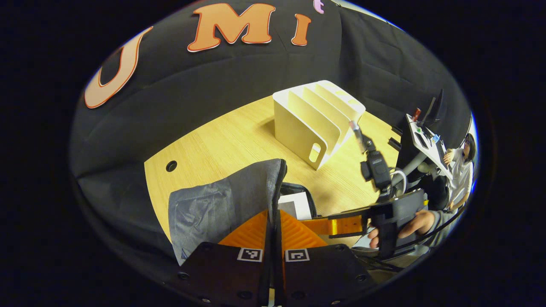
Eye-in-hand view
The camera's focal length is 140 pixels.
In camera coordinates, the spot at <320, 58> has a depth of 69.5 cm.
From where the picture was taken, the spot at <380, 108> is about 89.4 cm away.
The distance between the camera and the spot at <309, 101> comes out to 47.8 cm.
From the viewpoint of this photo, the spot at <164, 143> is 47.9 cm away.
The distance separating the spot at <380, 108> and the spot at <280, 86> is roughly 98.8 cm.
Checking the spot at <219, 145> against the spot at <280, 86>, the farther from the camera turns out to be the spot at <280, 86>.
